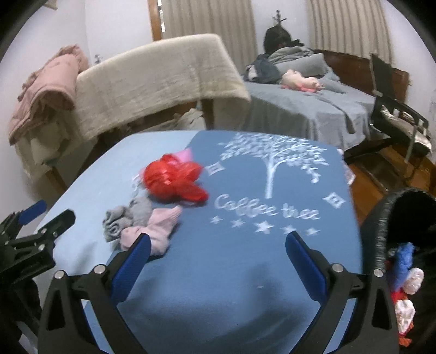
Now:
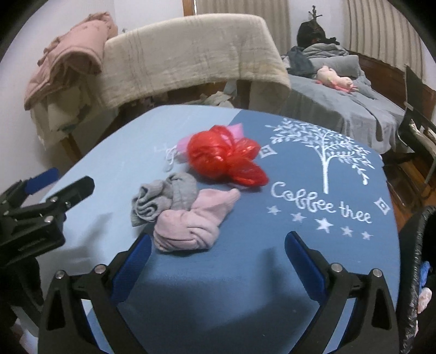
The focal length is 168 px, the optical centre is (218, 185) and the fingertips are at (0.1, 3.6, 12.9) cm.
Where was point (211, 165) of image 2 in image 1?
[162, 189]
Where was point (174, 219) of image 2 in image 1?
[132, 233]
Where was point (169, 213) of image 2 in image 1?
[128, 229]
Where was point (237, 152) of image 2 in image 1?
[180, 176]
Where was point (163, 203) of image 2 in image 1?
[124, 223]
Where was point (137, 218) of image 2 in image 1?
[108, 235]
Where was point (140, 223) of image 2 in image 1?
[112, 239]
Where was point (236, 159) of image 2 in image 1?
[178, 182]
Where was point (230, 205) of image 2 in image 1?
[174, 219]
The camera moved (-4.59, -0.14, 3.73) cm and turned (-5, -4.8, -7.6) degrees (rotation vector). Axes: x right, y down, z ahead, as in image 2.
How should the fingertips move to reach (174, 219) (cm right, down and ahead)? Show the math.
Same point in image 1: (132, 233)
Lens distortion: too large to triangulate
Depth by eye: about 11.7 cm
Right of the camera = (x - centre x) * depth / focal length = (174 - 218) * 11.7 / 168 = -3.1 cm
Down from the camera = (y - centre y) * depth / focal length = (219 - 185) * 11.7 / 168 = 2.4 cm
Offset = (right, down, depth) - fingertips = (-3.1, 2.4, 11.7) - (0.1, 3.6, 12.9) = (-3.2, -1.2, -1.2) cm
Between the fingers? maybe
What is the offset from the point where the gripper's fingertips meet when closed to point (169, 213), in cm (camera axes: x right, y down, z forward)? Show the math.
Same point in image 1: (128, 229)
Lens distortion: too large to triangulate
Depth by eye: about 12.0 cm
Right of the camera = (x - centre x) * depth / focal length = (169 - 218) * 12.0 / 168 = -3.5 cm
Down from the camera = (y - centre y) * depth / focal length = (213 - 185) * 12.0 / 168 = 2.0 cm
Offset = (right, down, depth) - fingertips = (-3.5, 2.0, 12.0) - (0.1, 3.6, 12.9) = (-3.6, -1.6, -0.9) cm
Between the fingers? maybe
